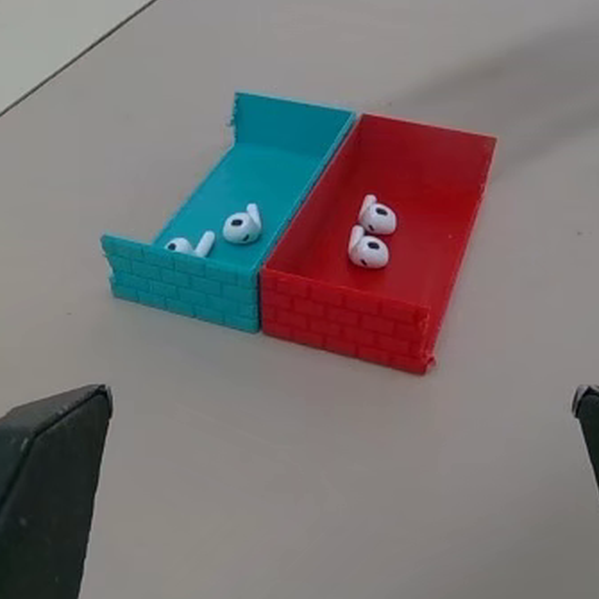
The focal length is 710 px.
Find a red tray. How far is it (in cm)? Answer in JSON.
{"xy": [331, 304], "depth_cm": 27.2}
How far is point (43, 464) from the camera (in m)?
0.078
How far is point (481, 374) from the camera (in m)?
0.279
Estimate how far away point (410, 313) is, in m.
0.263
